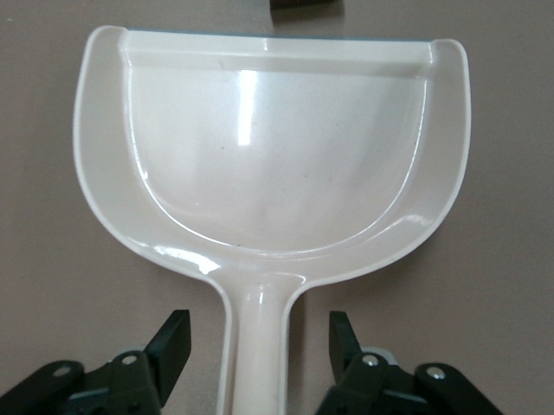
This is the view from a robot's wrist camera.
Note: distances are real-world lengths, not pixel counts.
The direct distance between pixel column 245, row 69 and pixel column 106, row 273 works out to 16.2cm.
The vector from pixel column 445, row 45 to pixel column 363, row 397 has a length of 19.7cm.
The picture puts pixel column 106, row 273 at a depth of 22.4cm.
